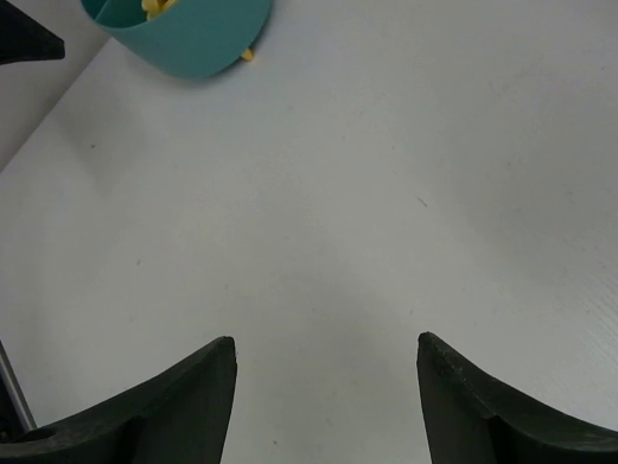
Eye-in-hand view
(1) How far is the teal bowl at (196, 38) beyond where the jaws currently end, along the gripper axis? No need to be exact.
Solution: ~32 cm
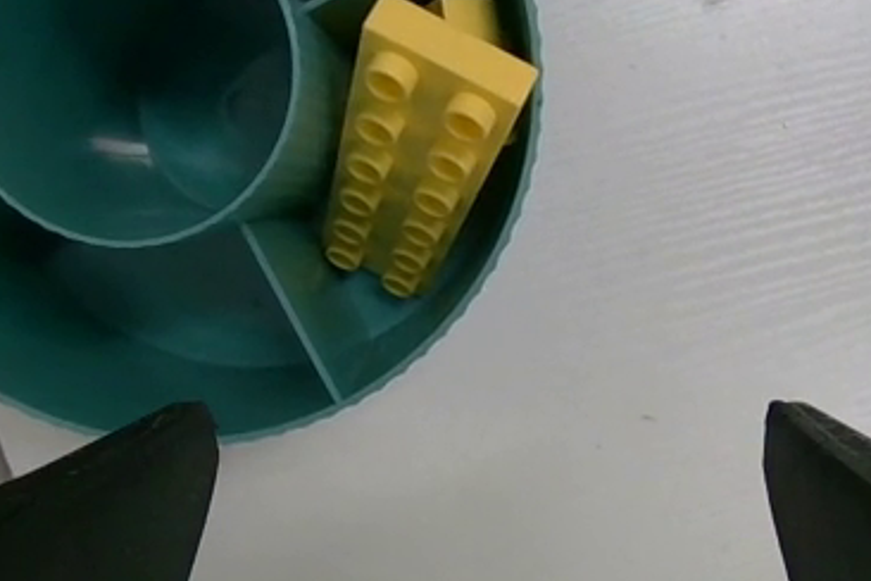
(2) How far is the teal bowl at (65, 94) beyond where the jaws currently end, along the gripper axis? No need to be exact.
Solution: ~9 cm
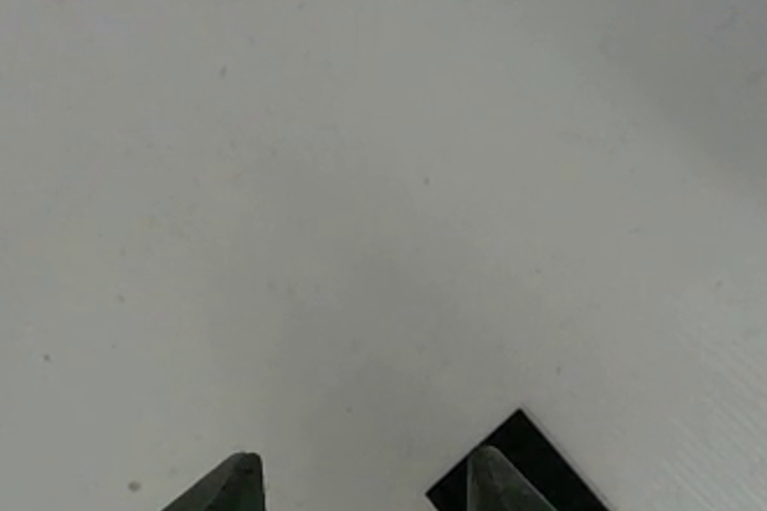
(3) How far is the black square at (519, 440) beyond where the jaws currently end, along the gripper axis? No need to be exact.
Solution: ~10 cm
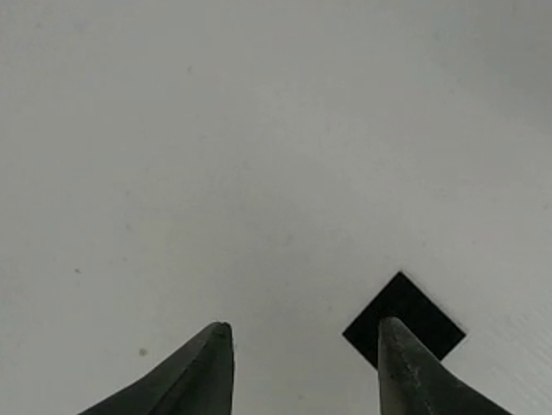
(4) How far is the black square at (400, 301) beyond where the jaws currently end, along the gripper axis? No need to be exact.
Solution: ~12 cm
